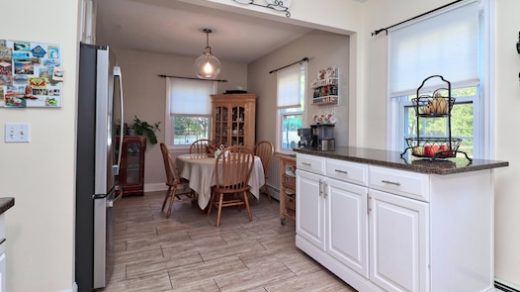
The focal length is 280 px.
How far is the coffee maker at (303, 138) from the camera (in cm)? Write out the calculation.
Endpoints: (304, 127), (304, 148)
Real size: about 24.3 cm
Size in pixels = 148 - 127 = 21 px
Depth = focal length * real size / size in pixels = 280 * 24.3 / 21 = 324.0 cm
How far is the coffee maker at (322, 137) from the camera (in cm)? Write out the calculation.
Endpoints: (323, 123), (323, 150)
Real size: about 32.5 cm
Size in pixels = 150 - 123 = 27 px
Depth = focal length * real size / size in pixels = 280 * 32.5 / 27 = 337.0 cm
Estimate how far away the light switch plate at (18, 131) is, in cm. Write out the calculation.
Endpoints: (4, 133), (29, 133)
Real size: about 15.5 cm
Size in pixels = 29 - 4 = 25 px
Depth = focal length * real size / size in pixels = 280 * 15.5 / 25 = 173.6 cm
